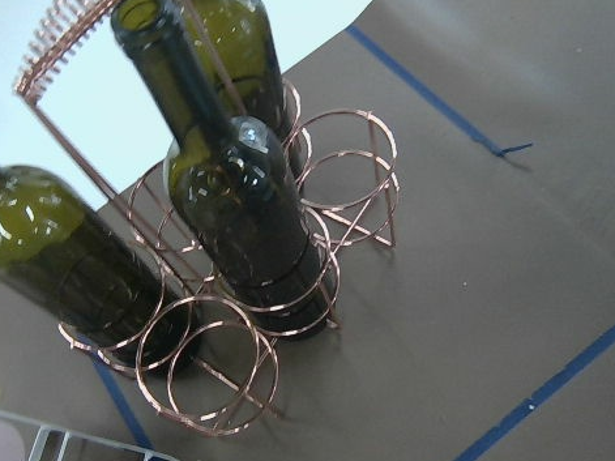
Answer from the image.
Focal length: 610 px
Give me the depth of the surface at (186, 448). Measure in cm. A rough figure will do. roughly 49 cm
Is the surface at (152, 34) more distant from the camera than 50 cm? no
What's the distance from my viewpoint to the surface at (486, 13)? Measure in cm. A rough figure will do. roughly 64 cm
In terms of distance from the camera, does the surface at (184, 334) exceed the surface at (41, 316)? no
